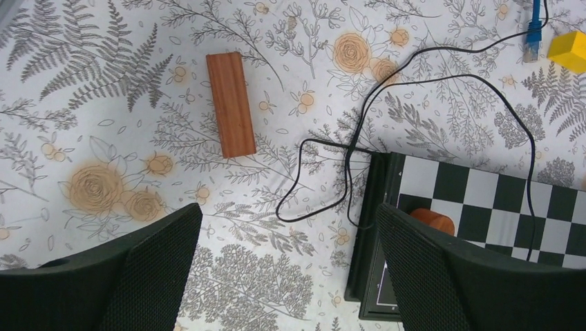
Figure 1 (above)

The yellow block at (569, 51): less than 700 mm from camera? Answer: yep
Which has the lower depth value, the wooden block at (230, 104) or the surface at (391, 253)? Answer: surface at (391, 253)
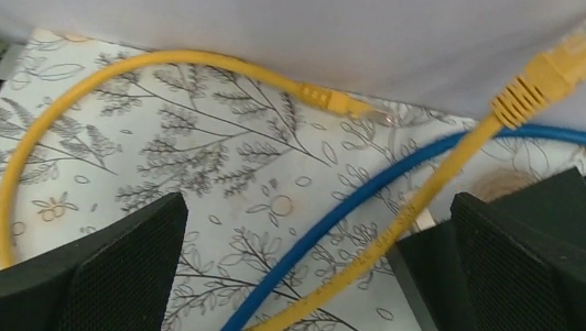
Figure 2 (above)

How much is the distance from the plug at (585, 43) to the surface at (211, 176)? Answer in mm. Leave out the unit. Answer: 147
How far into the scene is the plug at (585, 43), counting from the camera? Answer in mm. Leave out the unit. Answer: 124
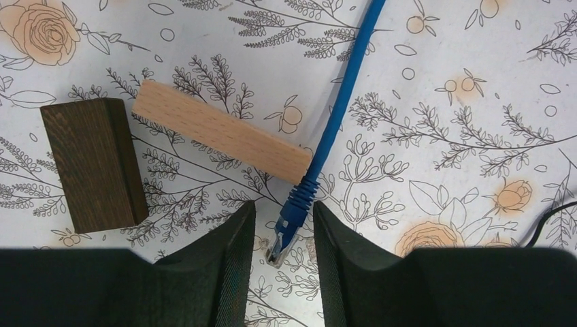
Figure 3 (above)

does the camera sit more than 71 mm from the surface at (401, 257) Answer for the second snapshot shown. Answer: yep
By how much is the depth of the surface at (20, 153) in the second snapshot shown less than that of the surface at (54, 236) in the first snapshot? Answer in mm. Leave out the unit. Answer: 38
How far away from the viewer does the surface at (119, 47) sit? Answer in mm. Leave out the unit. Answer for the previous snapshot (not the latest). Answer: 231
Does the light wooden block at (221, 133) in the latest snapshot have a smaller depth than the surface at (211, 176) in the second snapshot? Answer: yep
